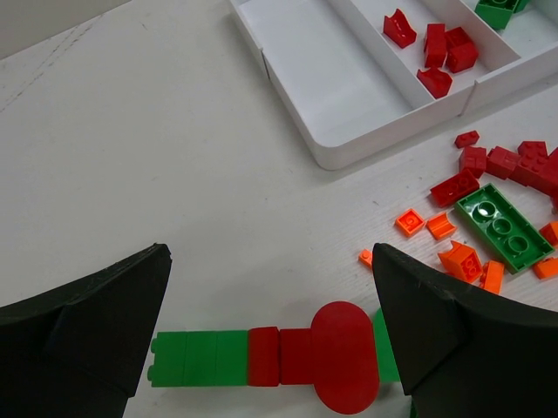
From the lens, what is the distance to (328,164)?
0.292 m

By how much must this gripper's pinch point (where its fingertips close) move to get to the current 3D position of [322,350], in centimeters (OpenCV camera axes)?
(3.0, 6.6, 5.4)

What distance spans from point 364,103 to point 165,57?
244 millimetres

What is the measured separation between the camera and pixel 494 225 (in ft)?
0.830

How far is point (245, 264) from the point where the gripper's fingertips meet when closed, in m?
0.135

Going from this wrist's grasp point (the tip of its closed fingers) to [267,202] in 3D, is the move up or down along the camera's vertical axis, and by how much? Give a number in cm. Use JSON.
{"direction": "up", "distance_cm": 2.6}

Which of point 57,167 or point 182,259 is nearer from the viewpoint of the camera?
point 182,259

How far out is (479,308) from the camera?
75 mm

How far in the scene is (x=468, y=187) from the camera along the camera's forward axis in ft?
0.869

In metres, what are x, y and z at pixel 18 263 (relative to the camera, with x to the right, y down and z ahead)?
(-0.247, 0.047, 0.318)

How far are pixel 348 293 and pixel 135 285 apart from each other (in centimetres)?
17.5

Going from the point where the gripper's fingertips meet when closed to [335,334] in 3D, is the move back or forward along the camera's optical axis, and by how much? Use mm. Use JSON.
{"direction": "forward", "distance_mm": 58}

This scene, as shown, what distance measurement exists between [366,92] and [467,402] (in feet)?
0.980

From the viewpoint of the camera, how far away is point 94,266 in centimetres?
30.3

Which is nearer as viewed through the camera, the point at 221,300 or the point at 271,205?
the point at 221,300

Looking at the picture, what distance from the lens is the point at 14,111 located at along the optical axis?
1.332 ft

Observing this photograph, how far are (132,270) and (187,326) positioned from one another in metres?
0.167

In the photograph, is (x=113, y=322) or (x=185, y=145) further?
(x=185, y=145)

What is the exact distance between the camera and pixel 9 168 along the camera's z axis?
37.0cm

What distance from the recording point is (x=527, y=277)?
240 millimetres

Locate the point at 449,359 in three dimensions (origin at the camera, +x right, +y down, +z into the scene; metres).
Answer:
(0.040, 0.035, 0.081)

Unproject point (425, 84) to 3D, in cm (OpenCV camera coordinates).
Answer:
(13.1, -11.8, 30.8)

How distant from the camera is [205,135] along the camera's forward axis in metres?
0.342

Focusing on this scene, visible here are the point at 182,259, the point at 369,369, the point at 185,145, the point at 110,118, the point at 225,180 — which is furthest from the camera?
the point at 110,118

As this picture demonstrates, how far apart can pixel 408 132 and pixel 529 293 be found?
0.151 metres

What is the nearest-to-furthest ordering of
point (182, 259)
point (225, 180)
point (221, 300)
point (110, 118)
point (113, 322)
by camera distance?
1. point (113, 322)
2. point (221, 300)
3. point (182, 259)
4. point (225, 180)
5. point (110, 118)

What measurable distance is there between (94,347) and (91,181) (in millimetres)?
295
